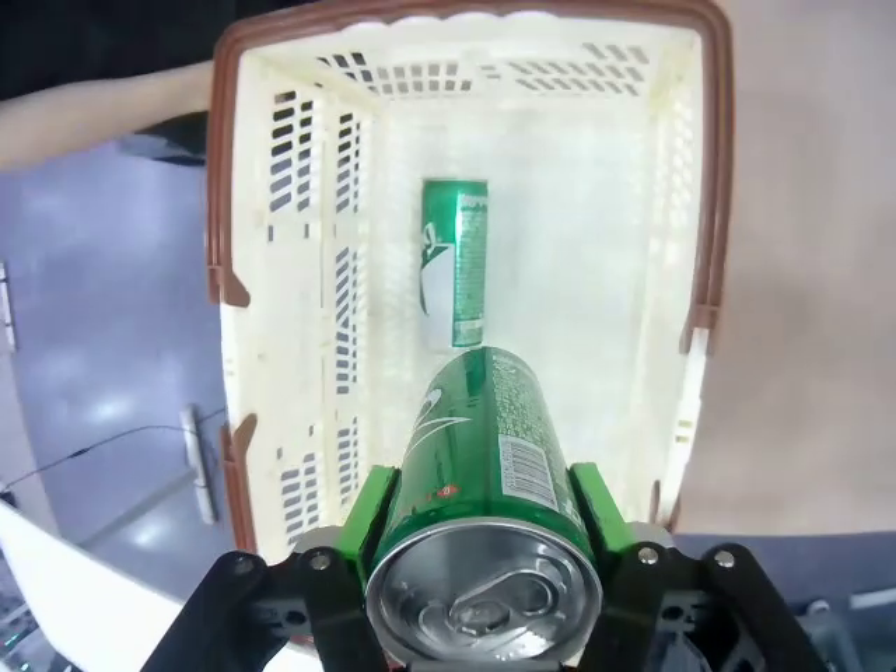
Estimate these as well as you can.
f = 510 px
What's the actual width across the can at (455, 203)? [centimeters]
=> Around 4.7 centimeters across.
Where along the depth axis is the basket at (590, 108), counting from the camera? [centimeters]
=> Around 35.0 centimeters.
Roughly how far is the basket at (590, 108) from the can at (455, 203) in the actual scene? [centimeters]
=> It comes to 13.0 centimeters.
